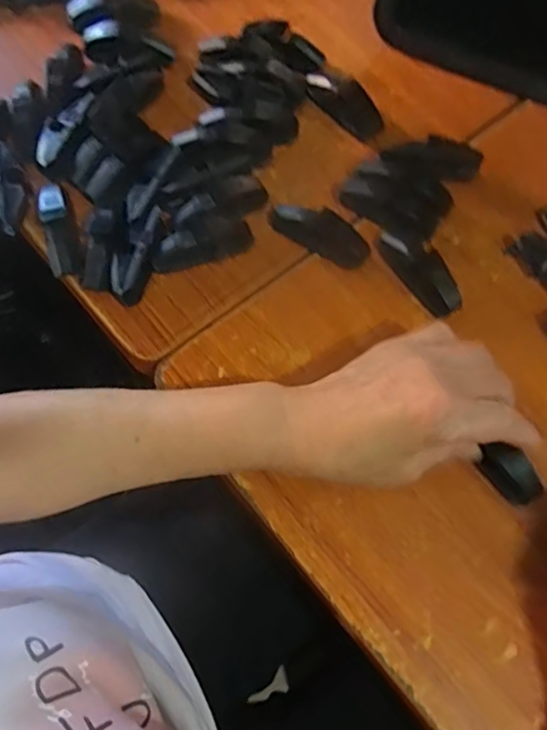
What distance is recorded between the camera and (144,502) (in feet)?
2.54

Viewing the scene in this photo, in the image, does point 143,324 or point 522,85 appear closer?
point 143,324

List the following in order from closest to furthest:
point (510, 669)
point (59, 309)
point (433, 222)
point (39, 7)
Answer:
1. point (510, 669)
2. point (433, 222)
3. point (39, 7)
4. point (59, 309)

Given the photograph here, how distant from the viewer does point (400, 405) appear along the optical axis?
307 millimetres

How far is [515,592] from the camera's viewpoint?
0.34 metres

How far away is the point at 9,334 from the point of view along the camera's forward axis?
31.39 inches

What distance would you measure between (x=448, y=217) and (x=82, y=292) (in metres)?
0.27

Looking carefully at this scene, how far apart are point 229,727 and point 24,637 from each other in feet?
1.84

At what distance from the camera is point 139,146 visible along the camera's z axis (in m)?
0.43

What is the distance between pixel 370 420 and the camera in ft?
1.01

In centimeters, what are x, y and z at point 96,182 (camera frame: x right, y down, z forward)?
(-12.8, -12.9, 42.7)

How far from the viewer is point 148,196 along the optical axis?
16.37 inches

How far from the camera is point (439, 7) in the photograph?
1.635 ft

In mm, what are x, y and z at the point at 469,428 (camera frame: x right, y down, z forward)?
(103, 35, 304)

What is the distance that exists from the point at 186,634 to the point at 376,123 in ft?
2.09

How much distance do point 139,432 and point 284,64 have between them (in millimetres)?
328

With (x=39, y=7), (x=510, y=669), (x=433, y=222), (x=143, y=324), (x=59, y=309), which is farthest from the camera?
(x=59, y=309)

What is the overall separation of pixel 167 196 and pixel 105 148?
0.196 ft

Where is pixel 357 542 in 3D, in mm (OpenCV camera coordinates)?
(51, 109, 341)

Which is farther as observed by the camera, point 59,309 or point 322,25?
point 59,309

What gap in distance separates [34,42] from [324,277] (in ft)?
1.06

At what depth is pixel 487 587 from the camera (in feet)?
1.11

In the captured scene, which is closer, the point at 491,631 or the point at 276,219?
the point at 491,631
